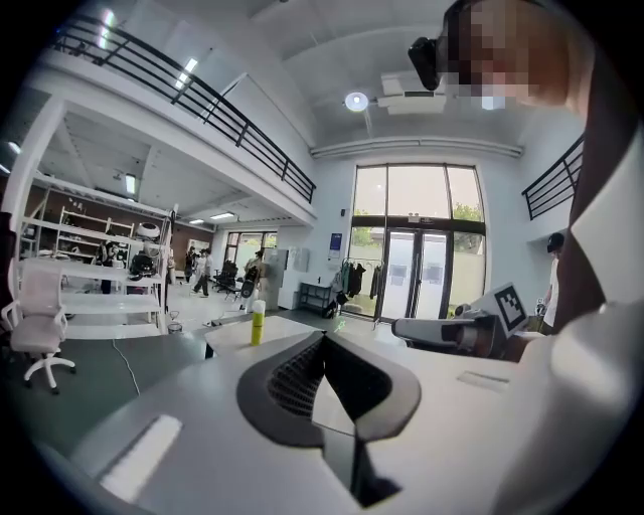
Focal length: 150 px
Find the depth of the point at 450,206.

299 cm

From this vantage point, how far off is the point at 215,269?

560 cm

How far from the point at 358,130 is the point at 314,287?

489 cm

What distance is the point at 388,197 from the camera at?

373 cm

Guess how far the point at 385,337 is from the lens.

259 cm

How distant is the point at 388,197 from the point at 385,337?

341 cm

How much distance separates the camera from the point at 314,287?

381 cm

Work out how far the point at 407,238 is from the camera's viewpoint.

344 cm

